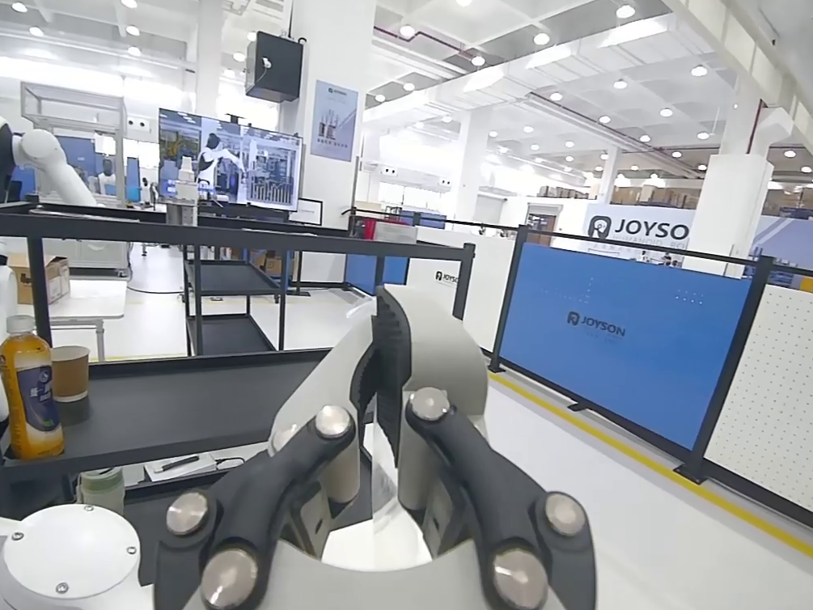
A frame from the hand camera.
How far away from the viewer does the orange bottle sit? 51.5 centimetres
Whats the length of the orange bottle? 20.1 centimetres
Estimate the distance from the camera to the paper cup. 66.8 centimetres
